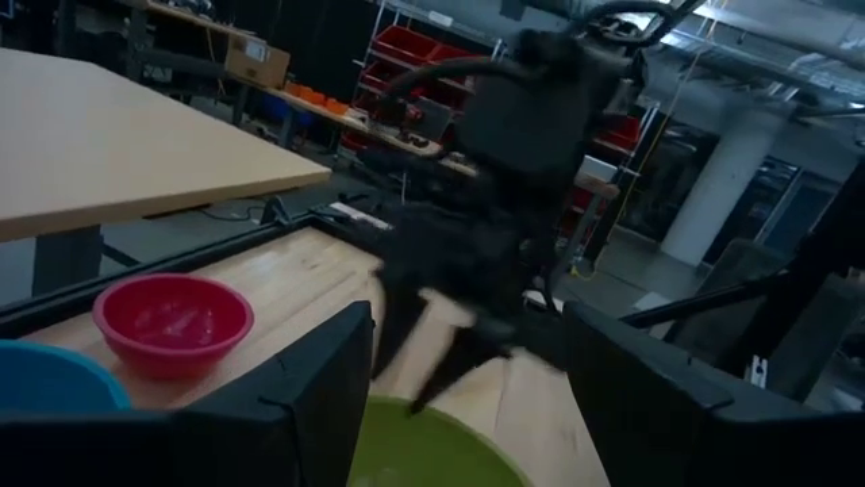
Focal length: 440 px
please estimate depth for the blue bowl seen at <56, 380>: 27.1 cm
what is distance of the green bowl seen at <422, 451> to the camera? 31.7 cm
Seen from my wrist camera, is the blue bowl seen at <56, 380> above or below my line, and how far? 11.6 cm down
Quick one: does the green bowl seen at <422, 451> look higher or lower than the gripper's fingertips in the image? Lower
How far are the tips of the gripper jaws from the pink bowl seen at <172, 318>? 39.4 cm
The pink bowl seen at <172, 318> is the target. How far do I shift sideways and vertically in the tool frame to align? 25.7 cm to the left; 14.5 cm down
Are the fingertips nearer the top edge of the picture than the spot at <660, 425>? Yes
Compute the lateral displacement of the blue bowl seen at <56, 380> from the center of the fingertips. 24.8 cm to the left
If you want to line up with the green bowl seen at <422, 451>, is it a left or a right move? Left
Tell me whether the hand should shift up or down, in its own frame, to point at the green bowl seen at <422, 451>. Down
